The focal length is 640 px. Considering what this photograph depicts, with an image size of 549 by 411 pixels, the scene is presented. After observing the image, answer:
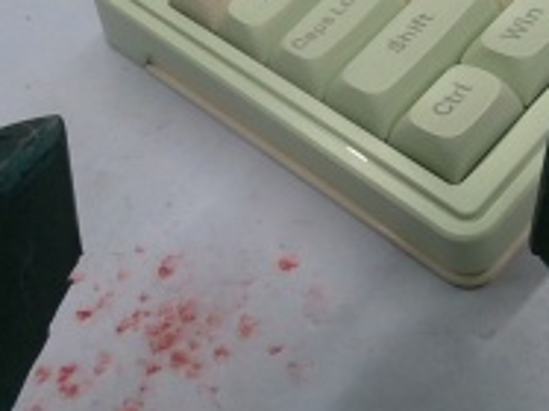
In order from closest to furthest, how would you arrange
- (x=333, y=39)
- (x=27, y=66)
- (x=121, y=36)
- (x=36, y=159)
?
1. (x=36, y=159)
2. (x=333, y=39)
3. (x=121, y=36)
4. (x=27, y=66)

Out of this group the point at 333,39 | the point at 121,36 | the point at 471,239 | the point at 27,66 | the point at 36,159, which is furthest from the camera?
the point at 27,66

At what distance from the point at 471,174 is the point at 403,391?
1.82 inches

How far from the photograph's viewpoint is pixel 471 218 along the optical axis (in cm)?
12.4

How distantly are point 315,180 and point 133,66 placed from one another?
84 millimetres

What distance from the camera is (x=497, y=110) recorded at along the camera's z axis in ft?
0.414

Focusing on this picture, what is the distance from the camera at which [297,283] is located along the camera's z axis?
0.151m

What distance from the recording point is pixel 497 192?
12.4cm

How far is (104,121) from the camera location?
0.199 meters

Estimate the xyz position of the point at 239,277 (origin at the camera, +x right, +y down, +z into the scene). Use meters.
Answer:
(-0.009, 0.018, 0.156)

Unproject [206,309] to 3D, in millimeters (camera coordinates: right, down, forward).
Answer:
(-16, 25, 154)

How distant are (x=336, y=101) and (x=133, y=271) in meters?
0.069

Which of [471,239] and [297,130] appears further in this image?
[297,130]

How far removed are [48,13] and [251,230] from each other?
0.440ft

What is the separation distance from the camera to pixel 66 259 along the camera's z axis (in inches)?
3.90

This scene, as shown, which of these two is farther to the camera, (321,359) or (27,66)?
(27,66)

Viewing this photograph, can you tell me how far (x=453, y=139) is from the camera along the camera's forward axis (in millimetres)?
123

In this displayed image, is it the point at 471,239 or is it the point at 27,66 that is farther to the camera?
the point at 27,66

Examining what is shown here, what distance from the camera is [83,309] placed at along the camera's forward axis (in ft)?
0.541

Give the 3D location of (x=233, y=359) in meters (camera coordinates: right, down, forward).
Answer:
(-0.009, 0.035, 0.146)

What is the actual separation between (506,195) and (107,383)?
10.0 cm

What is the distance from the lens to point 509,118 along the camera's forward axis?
129 millimetres

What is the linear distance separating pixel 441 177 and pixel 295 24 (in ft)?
0.178
